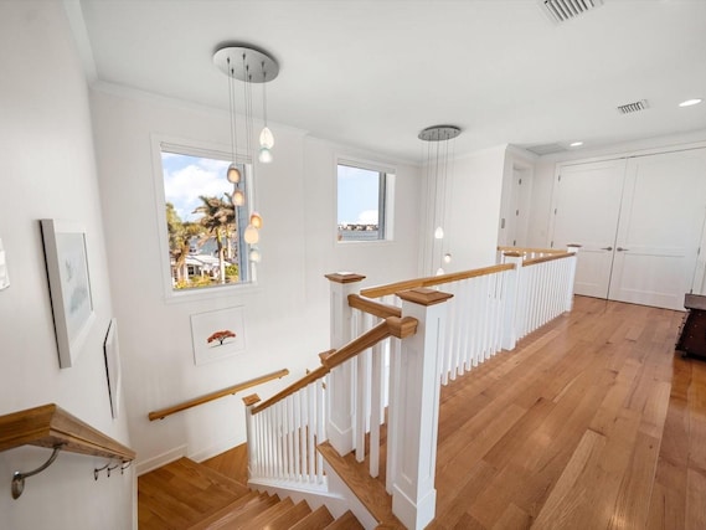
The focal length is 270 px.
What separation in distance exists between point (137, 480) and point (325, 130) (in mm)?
4334

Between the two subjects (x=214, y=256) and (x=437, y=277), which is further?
(x=214, y=256)

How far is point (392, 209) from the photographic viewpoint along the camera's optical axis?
16.8 ft

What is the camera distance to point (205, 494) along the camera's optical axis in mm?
2454

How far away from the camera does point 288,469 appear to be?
6.76ft

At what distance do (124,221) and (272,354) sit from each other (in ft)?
7.22

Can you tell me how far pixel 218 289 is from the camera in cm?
310

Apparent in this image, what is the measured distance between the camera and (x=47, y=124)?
1.15 metres

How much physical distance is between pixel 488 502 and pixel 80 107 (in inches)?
130

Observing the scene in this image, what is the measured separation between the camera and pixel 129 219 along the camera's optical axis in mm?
2478

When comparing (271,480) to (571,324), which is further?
(571,324)

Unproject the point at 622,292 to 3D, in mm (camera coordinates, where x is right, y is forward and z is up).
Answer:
(4389, 4516, -440)

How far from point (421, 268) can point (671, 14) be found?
4.29 metres

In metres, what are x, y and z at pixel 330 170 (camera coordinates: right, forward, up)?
(-0.34, 4.02, 1.41)

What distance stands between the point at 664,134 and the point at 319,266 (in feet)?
17.2

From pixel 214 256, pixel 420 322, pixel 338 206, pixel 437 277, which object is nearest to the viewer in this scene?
pixel 420 322

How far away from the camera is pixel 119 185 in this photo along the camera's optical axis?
240 cm

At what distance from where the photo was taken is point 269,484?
2228mm

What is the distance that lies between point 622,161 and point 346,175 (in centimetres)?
433

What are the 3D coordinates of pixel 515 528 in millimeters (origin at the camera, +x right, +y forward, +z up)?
(690, 1168, -1118)

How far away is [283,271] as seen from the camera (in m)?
3.56

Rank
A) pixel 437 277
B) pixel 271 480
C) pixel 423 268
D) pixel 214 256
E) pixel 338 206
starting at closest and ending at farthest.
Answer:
pixel 437 277
pixel 271 480
pixel 214 256
pixel 338 206
pixel 423 268

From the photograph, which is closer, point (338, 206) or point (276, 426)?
point (276, 426)
